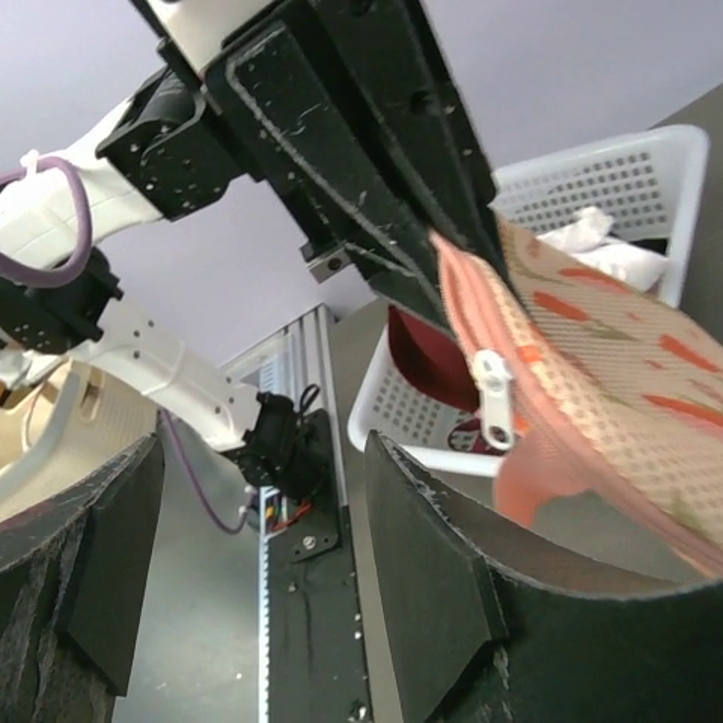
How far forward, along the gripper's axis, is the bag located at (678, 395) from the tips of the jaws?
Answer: 0.024 metres
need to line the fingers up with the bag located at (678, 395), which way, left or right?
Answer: Right
